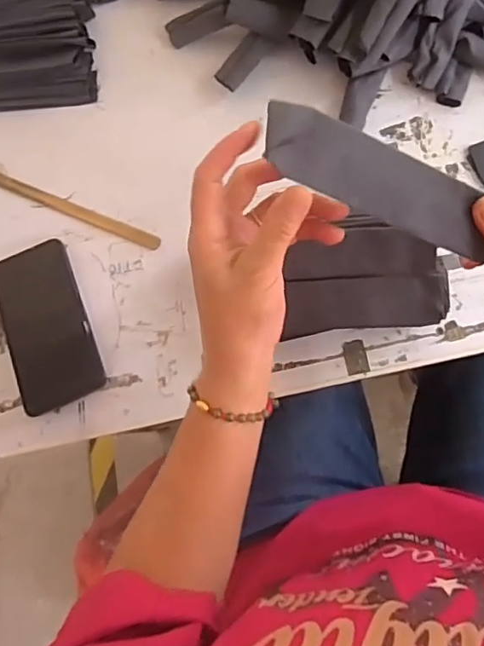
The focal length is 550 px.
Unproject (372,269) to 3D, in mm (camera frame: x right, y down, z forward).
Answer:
(119, -52, 481)

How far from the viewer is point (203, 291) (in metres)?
0.345

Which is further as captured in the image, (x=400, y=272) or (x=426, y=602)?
(x=400, y=272)

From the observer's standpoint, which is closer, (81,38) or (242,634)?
(242,634)

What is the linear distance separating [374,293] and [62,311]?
12.42 inches

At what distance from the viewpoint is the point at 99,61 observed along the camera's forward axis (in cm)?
63.9

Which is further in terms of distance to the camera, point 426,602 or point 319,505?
point 319,505

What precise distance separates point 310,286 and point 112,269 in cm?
22.2

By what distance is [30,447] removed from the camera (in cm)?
57.9

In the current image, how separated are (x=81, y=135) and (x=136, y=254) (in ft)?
0.539

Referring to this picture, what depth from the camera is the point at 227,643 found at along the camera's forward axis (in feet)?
1.068

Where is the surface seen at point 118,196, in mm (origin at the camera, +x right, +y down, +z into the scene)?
(-133, -145, 605)

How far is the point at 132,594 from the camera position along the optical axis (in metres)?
0.373

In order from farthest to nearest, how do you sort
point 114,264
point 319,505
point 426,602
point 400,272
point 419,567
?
1. point 114,264
2. point 319,505
3. point 400,272
4. point 419,567
5. point 426,602

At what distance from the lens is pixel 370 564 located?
36.7 centimetres

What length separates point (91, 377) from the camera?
22.63 inches

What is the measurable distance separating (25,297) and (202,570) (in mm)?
330

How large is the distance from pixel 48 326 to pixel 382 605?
0.407 m

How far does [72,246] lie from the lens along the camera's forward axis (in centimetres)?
59.9

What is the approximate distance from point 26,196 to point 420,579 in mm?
531

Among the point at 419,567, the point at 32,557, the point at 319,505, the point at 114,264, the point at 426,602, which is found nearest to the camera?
the point at 426,602

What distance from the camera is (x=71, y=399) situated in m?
0.576

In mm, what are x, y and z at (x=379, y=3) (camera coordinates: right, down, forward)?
(139, -326, 497)
